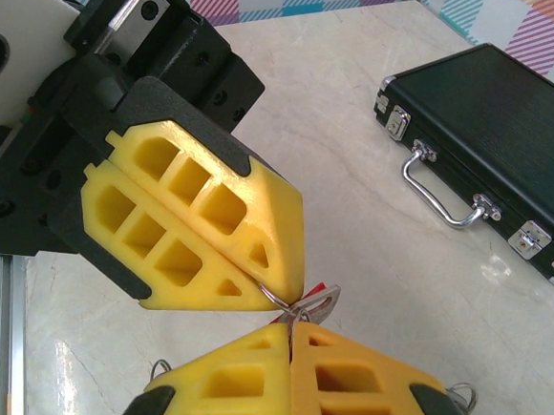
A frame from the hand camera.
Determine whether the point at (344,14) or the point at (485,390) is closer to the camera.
The point at (485,390)
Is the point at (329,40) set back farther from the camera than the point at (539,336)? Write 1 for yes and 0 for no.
1
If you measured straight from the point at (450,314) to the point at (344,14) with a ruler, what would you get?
Roughly 0.57 metres
